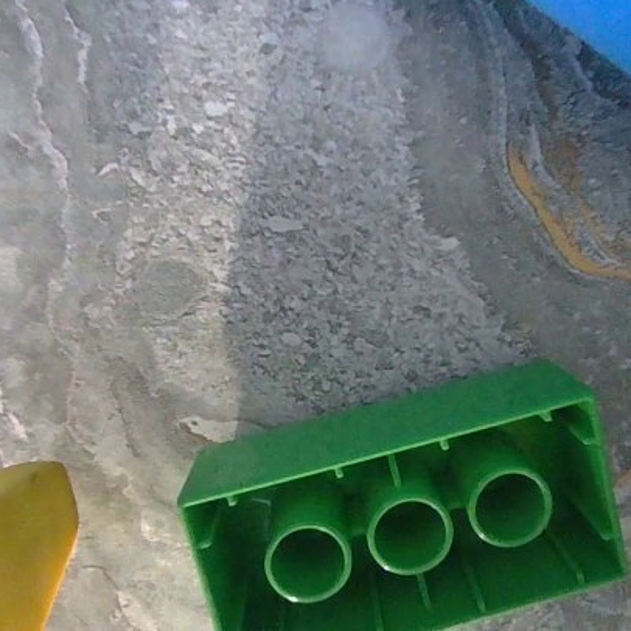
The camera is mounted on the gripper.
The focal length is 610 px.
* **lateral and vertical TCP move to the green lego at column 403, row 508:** Right: 5 mm and down: 8 mm
